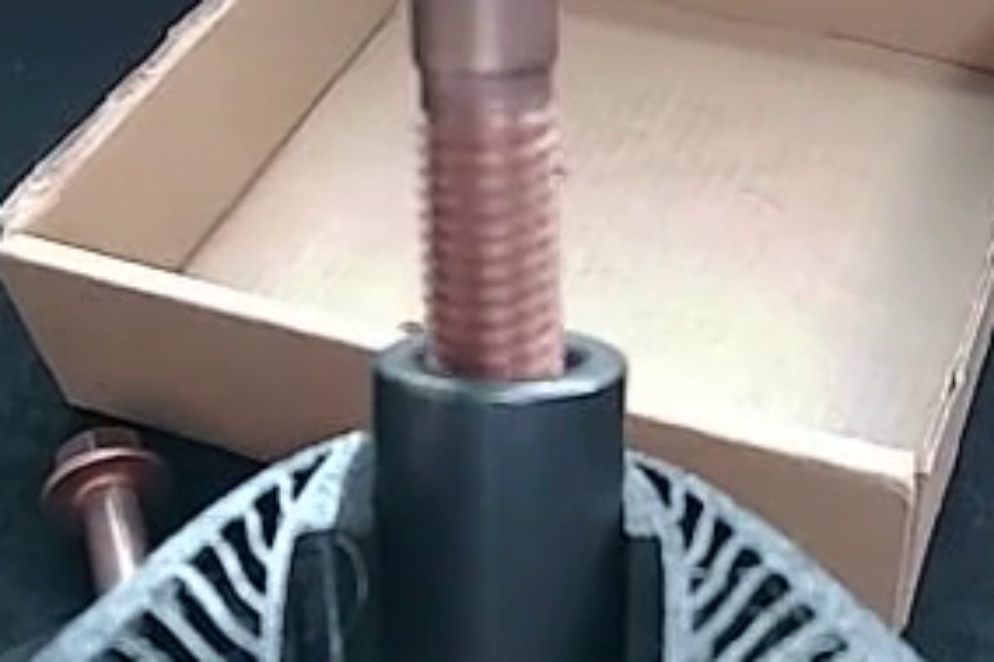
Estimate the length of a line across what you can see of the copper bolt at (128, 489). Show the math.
Physical size ≈ 1.8 cm
Opposite edges: (70, 527), (164, 467)
Size in pixels = √((164 - 70)² + (527 - 467)²) = 112 px
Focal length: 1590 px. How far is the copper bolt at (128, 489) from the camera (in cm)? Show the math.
Depth = focal length × physical size / size in pixels = 1590 × 1.8 / 112 = 25.6 cm
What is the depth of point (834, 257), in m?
0.31
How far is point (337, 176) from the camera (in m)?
0.34
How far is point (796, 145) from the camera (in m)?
0.33
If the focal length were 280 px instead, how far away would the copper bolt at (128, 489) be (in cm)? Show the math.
Depth = focal length × physical size / size in pixels = 280 × 1.8 / 112 = 4.5 cm
